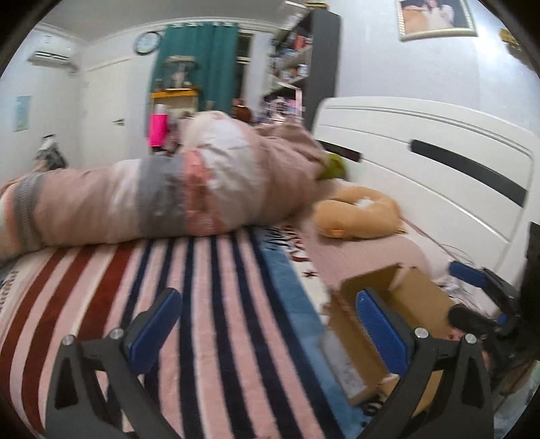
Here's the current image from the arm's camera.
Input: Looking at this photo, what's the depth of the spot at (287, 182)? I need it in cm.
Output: The camera is 63.9 centimetres from the spot at (287, 182).
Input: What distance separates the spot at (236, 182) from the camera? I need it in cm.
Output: It's roughly 57.0 centimetres from the lens.
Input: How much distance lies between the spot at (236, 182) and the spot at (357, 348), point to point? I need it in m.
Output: I get 0.498 metres.
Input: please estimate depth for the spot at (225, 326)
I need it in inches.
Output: Looks like 14.7 inches.
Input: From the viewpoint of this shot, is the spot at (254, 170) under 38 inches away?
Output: Yes.
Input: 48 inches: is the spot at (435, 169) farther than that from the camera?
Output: No.
